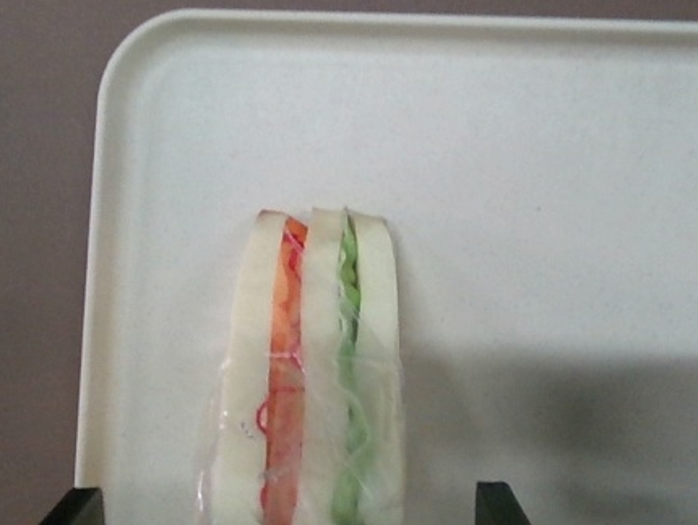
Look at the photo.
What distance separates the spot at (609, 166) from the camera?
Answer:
Approx. 212 millimetres.
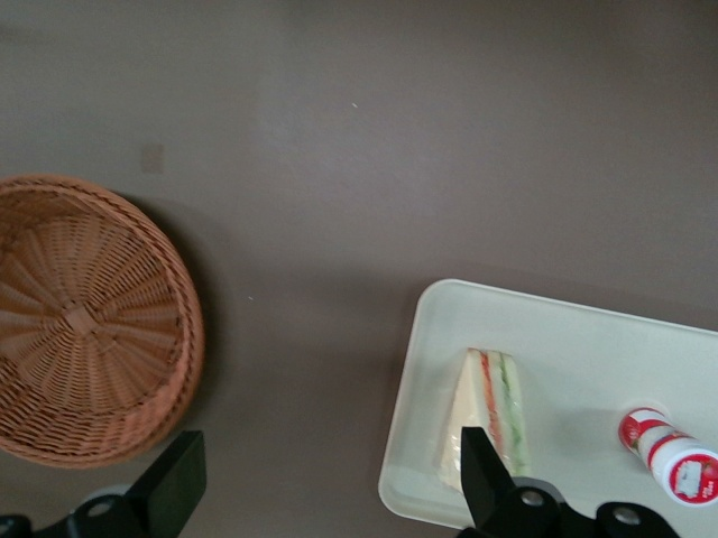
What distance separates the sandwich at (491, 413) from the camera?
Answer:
Approx. 405 millimetres.
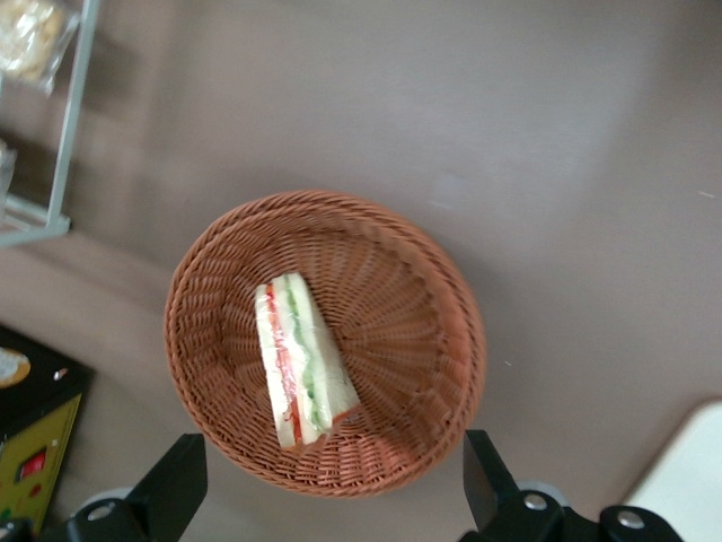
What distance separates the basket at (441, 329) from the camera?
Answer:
Approx. 411 millimetres.
